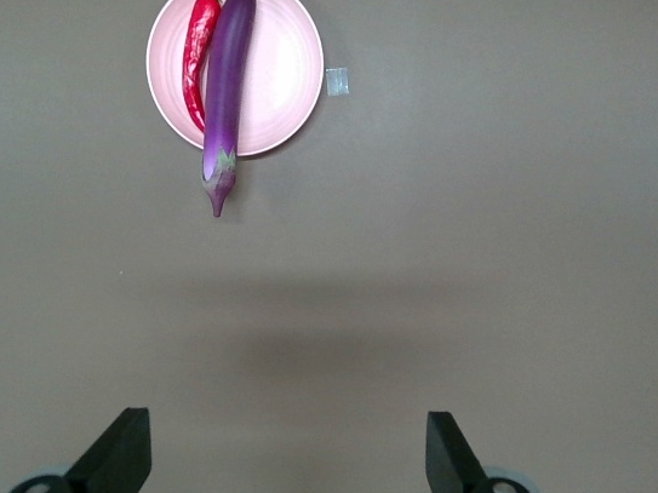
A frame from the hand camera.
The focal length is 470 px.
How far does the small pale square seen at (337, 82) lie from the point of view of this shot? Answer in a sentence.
The distance between the lens and the small pale square seen at (337, 82) is 21.1 in.

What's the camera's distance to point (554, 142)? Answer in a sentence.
Point (554, 142) is at a depth of 21.4 in.

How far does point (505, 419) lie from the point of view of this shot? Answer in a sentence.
Seen from the camera, point (505, 419) lies at a depth of 23.3 in.

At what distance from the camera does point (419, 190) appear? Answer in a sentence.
Seen from the camera, point (419, 190) lies at a depth of 21.8 in.

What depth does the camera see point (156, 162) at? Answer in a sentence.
The depth of point (156, 162) is 21.7 in.

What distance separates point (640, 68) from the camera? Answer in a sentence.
In this image, the depth of point (640, 68) is roughly 20.9 in.

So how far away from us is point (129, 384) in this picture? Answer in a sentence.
The depth at point (129, 384) is 23.2 in.

